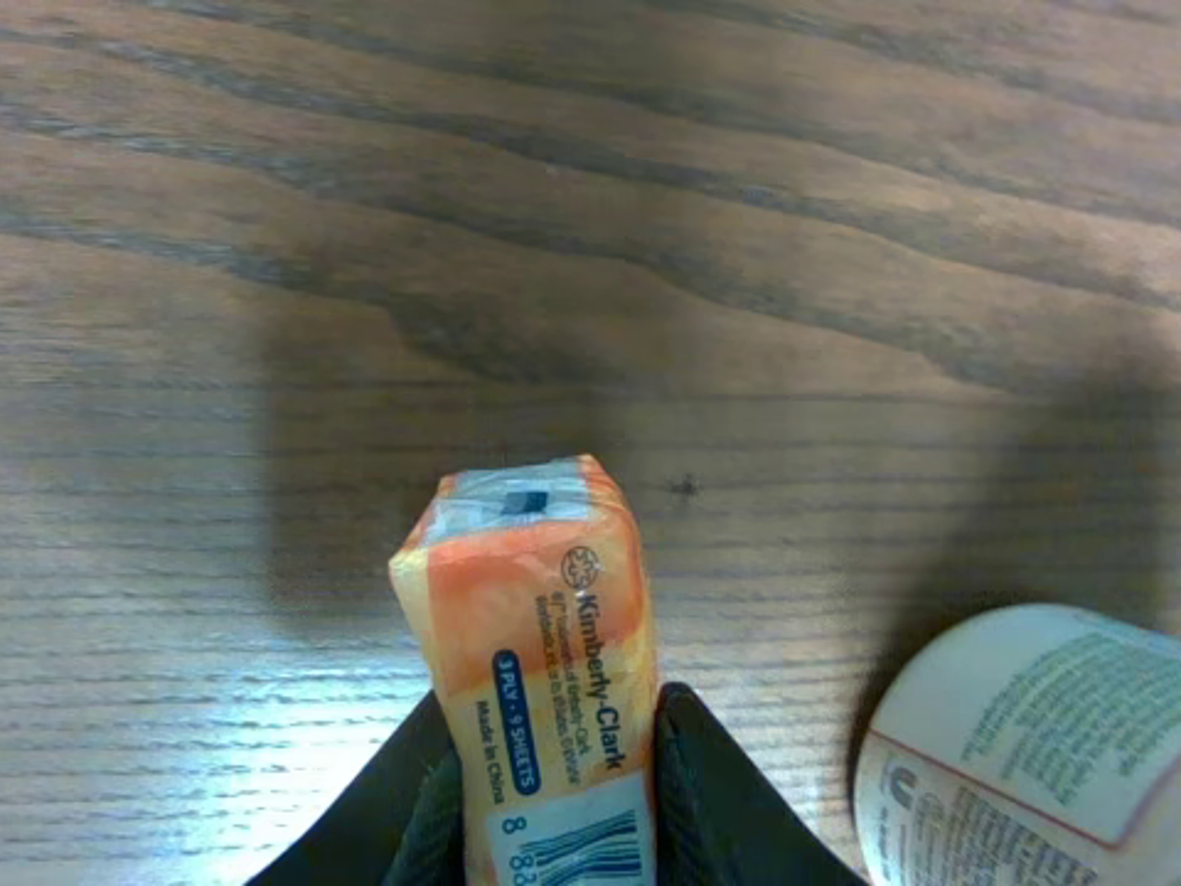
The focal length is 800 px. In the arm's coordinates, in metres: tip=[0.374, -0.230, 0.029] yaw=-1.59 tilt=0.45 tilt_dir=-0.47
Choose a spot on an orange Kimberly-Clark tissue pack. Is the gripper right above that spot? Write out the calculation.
Orange Kimberly-Clark tissue pack: pixel (535, 604)
Where the gripper would land: (544, 726)
Error right in the image: about -0.004 m
Error up in the image: about 0.019 m
Image right, in the arm's axes = (cos(yaw), sin(yaw)) = (cos(-1.59), sin(-1.59)) = (-0.019, -1.000)
Image up, in the arm's axes = (-sin(yaw), cos(yaw)) = (1.000, -0.019)
Move = error right * image right + error up * image up = -0.004 * (-0.019, -1.000) + 0.019 * (1.000, -0.019) = (0.019, 0.004) m
Goal = tip + move = (0.374, -0.230) + (0.019, 0.004) = (0.393, -0.226) m
Length of the move = sqrt(0.019^2 + 0.004^2) = 0.019 m
Lined up (within 0.02 m)? 0.019 < 0.02, so yes
